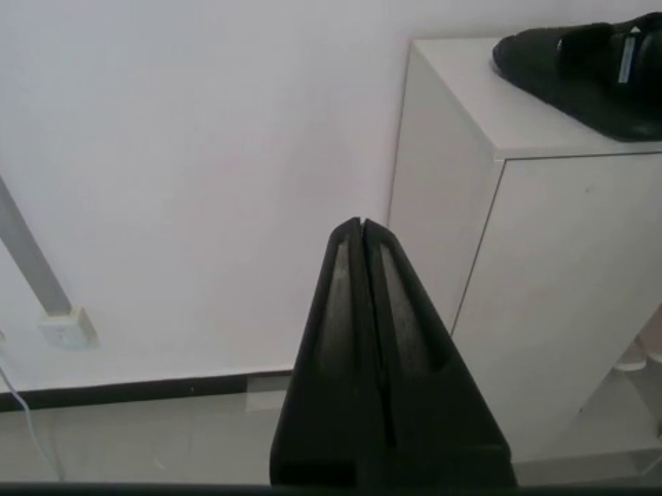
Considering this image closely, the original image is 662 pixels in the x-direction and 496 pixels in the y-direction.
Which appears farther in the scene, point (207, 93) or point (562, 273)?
point (207, 93)

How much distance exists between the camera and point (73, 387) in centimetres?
93.4

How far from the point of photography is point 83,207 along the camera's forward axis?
65.3 centimetres

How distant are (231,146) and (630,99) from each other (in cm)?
45.7

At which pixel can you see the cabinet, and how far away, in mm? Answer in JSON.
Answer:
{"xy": [549, 277], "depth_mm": 434}

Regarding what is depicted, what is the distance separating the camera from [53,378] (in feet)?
2.980

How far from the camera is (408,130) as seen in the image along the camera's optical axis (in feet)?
1.912

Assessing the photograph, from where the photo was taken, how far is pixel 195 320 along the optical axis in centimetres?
84.1

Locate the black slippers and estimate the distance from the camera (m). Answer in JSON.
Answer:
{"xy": [604, 76], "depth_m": 0.382}

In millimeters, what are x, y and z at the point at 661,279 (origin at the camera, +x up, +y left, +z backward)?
(-33, -346, -472)

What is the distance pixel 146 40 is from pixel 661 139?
523 mm

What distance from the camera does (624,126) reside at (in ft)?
1.129

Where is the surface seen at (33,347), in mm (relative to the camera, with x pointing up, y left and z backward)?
(-191, 567, -842)

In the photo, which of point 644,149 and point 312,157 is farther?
point 312,157

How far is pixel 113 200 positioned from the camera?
652 millimetres

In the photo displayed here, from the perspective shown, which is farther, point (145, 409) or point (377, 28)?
point (145, 409)

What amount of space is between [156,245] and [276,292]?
0.223 metres

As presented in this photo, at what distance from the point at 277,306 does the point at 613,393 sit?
2.211 feet

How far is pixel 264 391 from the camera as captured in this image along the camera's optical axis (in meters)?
1.010
